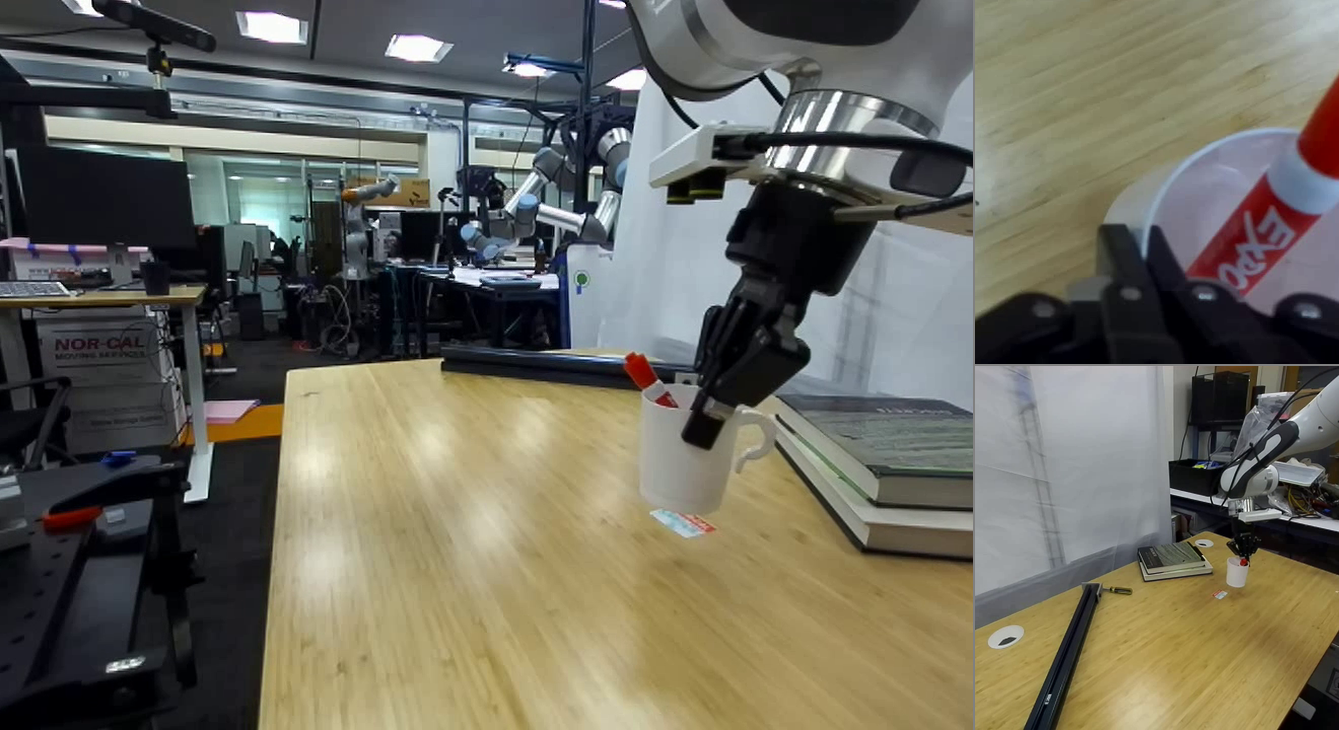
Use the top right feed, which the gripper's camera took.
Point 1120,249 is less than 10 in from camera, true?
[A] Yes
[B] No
[A] Yes

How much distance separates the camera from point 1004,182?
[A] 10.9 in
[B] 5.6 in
[A] 10.9 in

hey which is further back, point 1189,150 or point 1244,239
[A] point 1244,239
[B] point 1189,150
[B] point 1189,150

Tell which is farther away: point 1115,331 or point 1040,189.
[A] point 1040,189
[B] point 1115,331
[A] point 1040,189

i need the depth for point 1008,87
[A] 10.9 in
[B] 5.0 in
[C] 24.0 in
[A] 10.9 in

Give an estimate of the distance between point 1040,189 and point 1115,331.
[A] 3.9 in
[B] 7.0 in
[B] 7.0 in

